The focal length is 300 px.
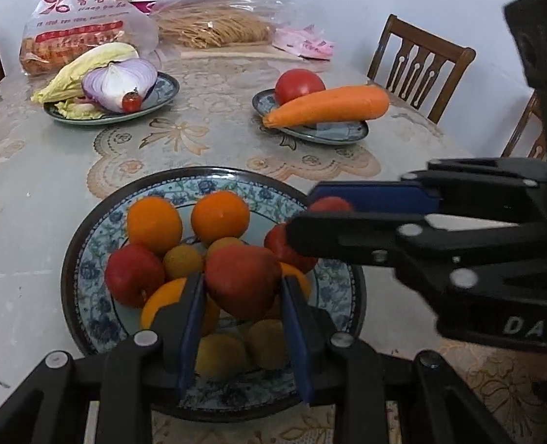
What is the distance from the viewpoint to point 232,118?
0.33 m

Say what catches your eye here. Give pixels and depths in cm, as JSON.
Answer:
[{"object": "fruit plate", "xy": [86, 263], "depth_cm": 14.7}, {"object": "table", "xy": [8, 185], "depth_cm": 18.6}, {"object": "red apple", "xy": [242, 279], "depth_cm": 10.7}]

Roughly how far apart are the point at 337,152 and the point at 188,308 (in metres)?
0.27

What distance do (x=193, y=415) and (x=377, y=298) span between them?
13.8 centimetres

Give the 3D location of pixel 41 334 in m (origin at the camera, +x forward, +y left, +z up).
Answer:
(0.120, 0.126, -0.066)

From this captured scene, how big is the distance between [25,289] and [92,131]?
0.20 meters

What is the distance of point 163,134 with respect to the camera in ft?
0.92

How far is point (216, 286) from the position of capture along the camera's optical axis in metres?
0.11

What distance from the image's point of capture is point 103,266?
154mm

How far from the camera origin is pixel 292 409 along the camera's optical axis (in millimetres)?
130

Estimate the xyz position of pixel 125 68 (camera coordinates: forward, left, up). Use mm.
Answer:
(273, 163, 173)

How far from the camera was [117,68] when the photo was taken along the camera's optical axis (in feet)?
0.88

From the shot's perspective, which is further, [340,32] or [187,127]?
[340,32]

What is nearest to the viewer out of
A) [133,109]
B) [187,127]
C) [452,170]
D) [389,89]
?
[452,170]

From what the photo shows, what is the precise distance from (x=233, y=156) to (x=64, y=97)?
0.717ft

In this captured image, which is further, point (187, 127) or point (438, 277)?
point (187, 127)

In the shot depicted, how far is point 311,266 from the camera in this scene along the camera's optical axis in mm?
170

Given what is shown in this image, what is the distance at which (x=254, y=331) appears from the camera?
132 millimetres
